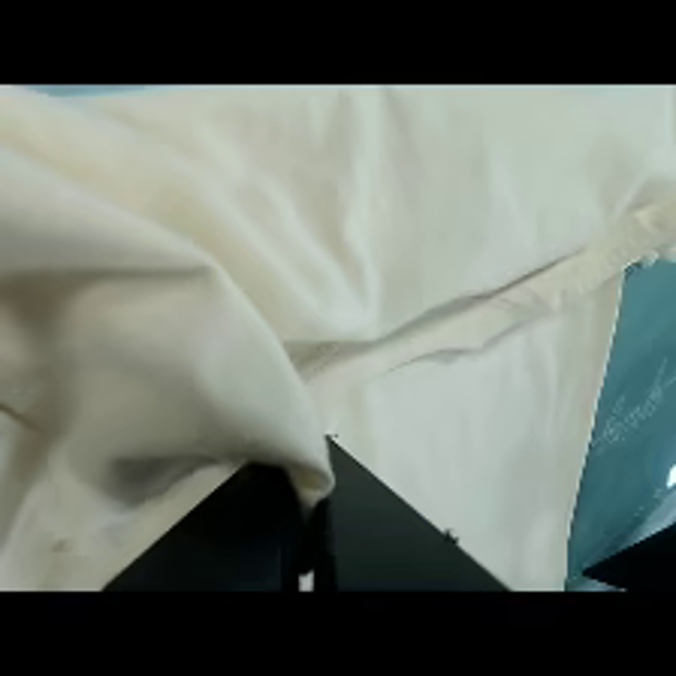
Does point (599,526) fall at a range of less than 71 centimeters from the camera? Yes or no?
yes
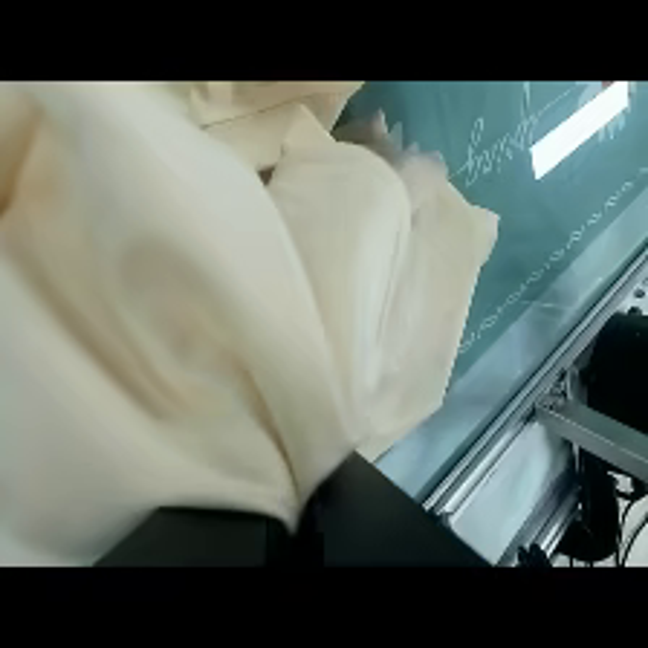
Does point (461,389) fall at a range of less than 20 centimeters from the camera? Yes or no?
no
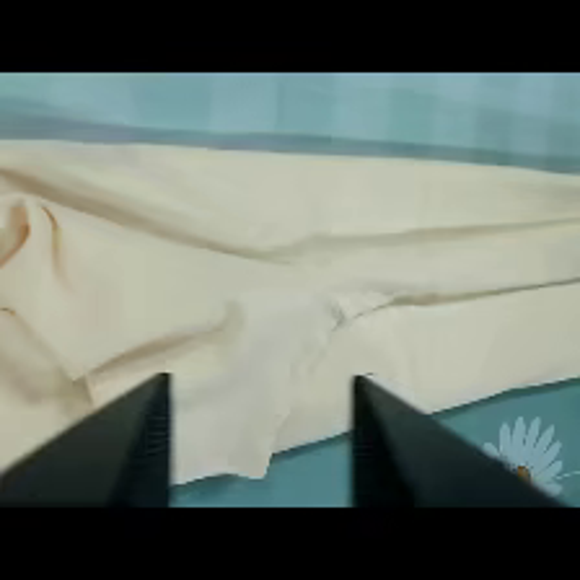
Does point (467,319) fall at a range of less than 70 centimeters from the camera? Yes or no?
yes
